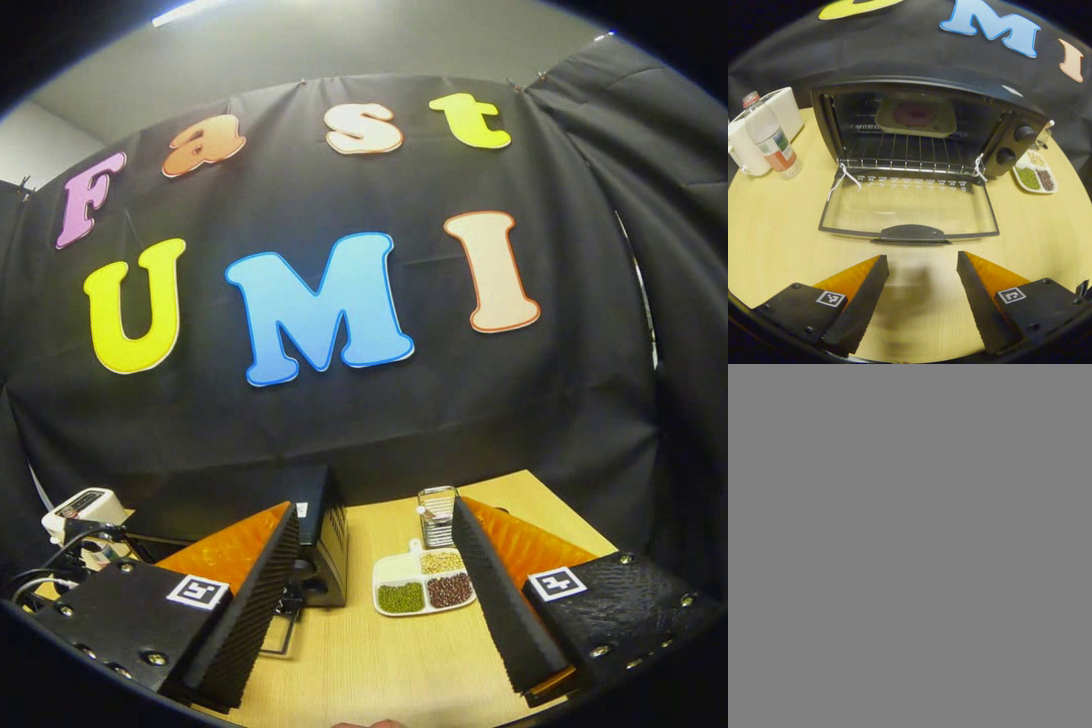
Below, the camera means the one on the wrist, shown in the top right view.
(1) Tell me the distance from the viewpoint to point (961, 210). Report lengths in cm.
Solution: 27.4
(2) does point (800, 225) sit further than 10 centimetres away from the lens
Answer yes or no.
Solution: yes
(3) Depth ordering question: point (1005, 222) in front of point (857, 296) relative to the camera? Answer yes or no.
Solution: no
